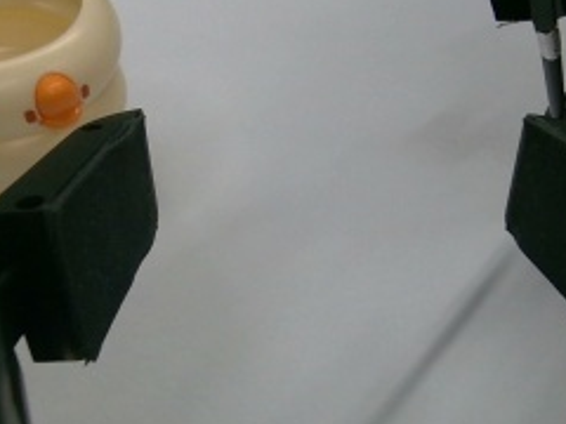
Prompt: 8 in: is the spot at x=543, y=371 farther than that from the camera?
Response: yes

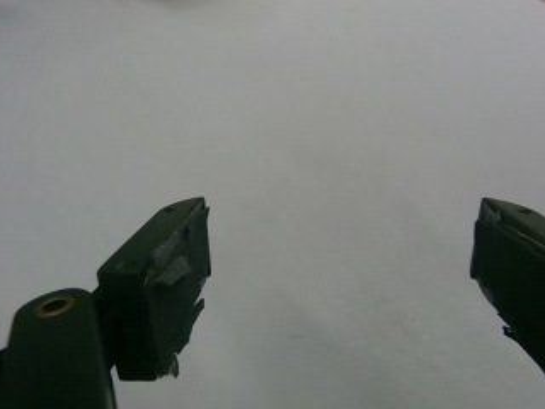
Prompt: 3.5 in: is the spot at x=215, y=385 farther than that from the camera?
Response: yes

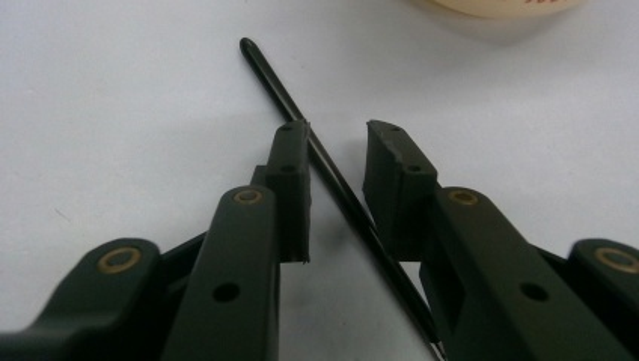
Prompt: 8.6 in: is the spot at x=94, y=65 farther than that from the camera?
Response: no

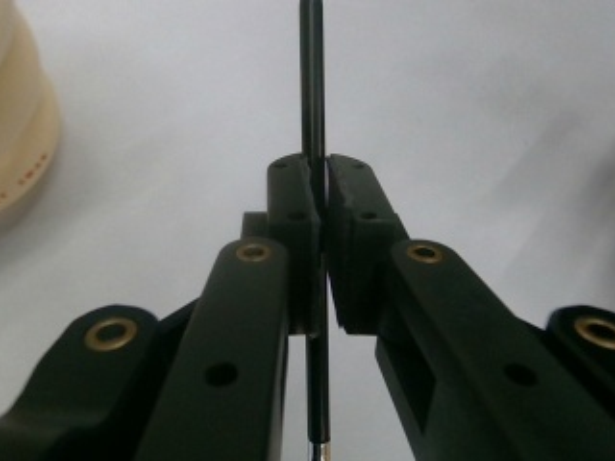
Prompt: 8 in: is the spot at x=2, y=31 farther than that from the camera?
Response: no

